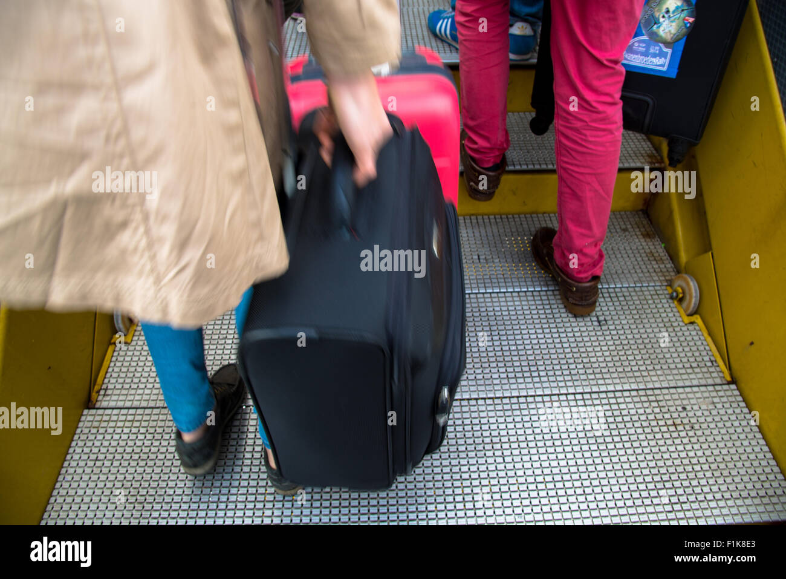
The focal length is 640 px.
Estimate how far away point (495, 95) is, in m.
1.327
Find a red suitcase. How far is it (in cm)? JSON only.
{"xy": [398, 98], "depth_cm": 104.9}
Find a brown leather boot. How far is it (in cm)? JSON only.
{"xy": [568, 286], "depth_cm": 136.0}
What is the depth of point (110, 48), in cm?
57.9
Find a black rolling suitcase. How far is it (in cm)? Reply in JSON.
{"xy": [361, 320], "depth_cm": 75.5}
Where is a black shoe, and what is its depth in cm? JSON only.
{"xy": [224, 412], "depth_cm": 117.3}
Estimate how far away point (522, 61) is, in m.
1.578
